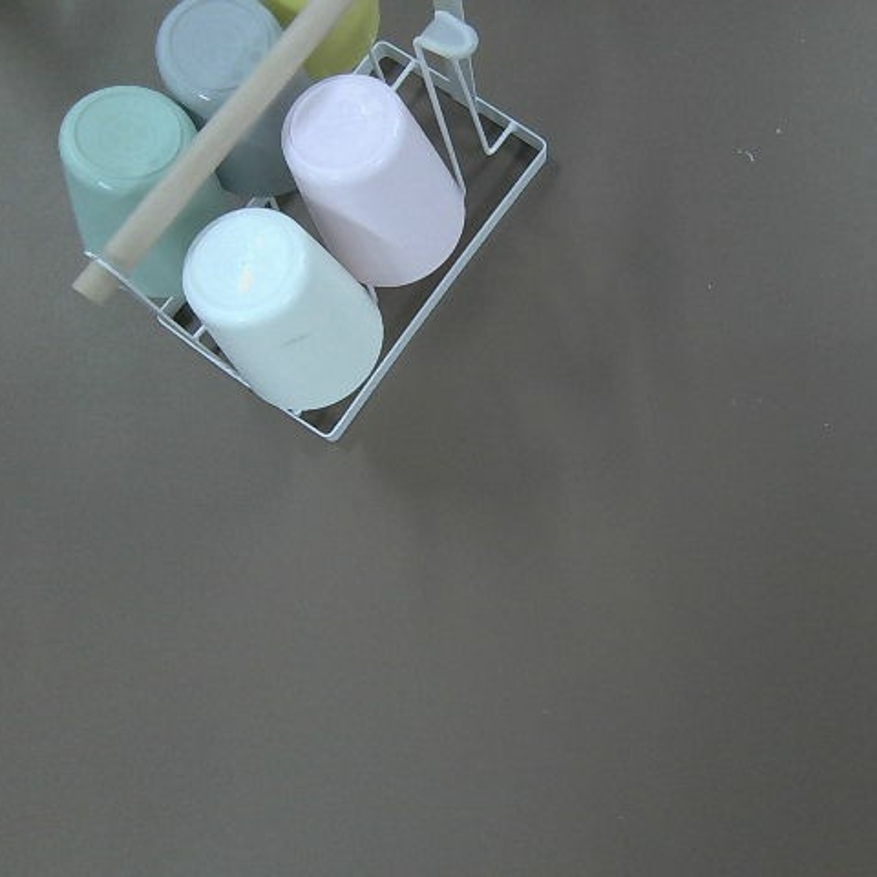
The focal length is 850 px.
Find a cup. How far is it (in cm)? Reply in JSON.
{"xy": [384, 200], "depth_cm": 38.0}
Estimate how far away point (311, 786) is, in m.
0.466
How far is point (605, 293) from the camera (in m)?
0.517
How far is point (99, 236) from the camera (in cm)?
39.9
